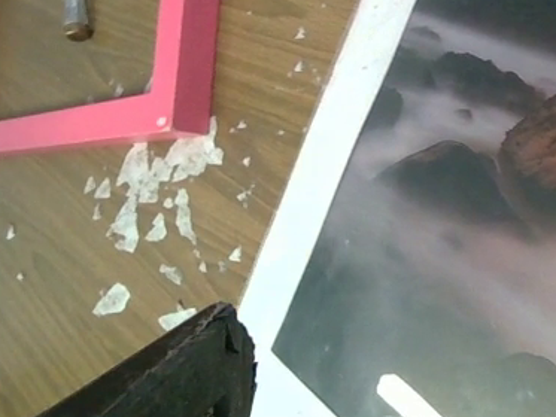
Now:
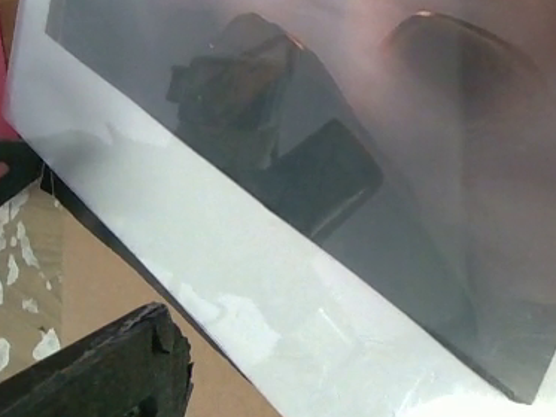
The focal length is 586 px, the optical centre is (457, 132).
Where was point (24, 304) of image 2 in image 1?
[164, 269]
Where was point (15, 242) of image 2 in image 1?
[171, 205]
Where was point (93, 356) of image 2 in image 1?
on the gripper
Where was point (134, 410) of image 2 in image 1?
on the gripper
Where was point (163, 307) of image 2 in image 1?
on the gripper
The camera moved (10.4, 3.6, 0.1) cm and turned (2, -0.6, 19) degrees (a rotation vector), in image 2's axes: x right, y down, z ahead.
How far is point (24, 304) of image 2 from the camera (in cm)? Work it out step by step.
In image 1: (164, 269)
Lens distortion: too large to triangulate
Estimated depth ≈ 28.6 cm
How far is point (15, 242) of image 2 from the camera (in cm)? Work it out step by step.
In image 1: (171, 205)
Lens distortion: too large to triangulate
Estimated depth ≈ 29.1 cm
